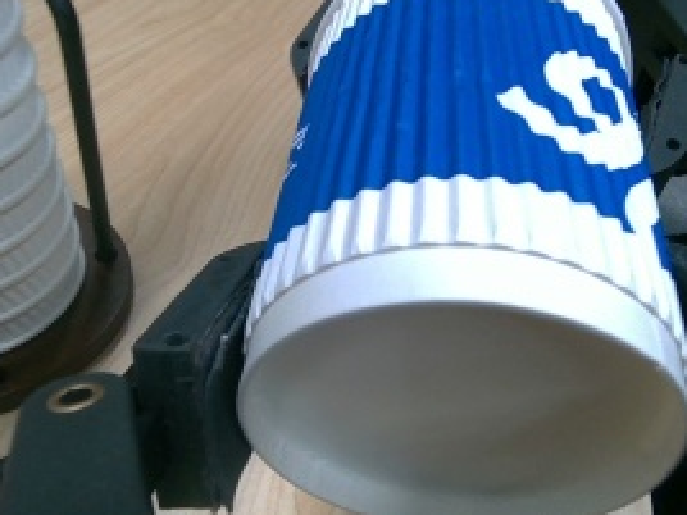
Is the spot at pixel (x=214, y=447) in front of the holder seen at (x=83, y=326), as seen from the camera? Reply YES or NO.
=> YES
How far is the spot at pixel (x=226, y=73) beyond the spot at pixel (x=367, y=395) as seen from the camera? Measure in inches.
=> 12.6 inches
Estimate the real-world distance between the holder seen at (x=83, y=326) and the cup seen at (x=460, y=180). Measure in inches.
=> 7.8 inches
Camera-to-cup seen at (x=460, y=180) range? Measure in inches.
=> 2.4 inches
From the viewpoint of this shot, is the spot at pixel (x=137, y=213) under 16 inches away? Reply YES or NO.
=> YES
Checking: how far is the spot at pixel (x=180, y=431) from my camera right now? Measure in inches.
=> 2.8 inches
